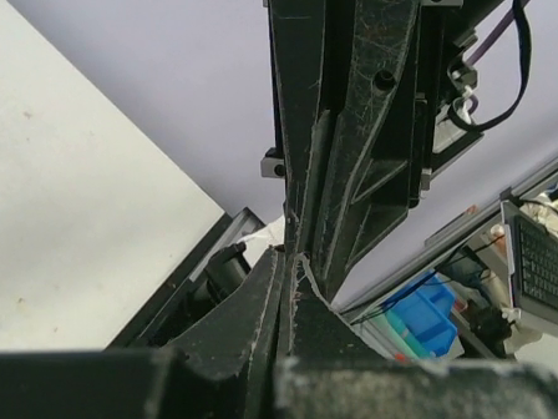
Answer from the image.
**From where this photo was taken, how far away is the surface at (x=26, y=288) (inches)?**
22.5 in

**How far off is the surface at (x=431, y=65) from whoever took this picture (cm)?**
20.1 cm

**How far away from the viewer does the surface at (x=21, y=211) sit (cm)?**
63.1 cm

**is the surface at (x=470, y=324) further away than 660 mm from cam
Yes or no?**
yes

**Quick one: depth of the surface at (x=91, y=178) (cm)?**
75.0 cm

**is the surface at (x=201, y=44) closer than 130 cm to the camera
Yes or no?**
yes

